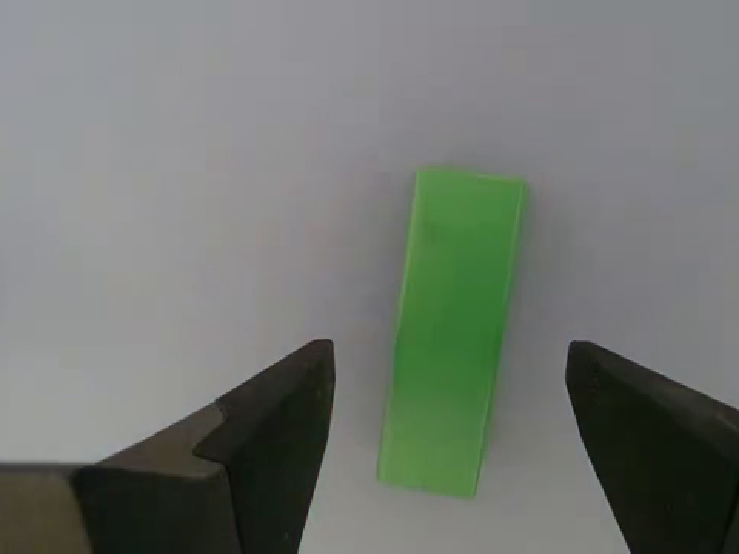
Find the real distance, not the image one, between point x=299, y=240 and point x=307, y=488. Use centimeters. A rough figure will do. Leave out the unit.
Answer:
6
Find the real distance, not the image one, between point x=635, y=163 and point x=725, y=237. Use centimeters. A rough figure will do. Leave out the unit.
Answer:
3
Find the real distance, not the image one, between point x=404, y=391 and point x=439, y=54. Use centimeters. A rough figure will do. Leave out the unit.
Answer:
8
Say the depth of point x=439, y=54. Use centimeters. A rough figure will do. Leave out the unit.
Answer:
12
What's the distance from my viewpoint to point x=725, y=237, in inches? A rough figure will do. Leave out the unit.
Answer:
4
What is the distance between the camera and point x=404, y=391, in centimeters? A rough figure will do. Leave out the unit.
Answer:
11
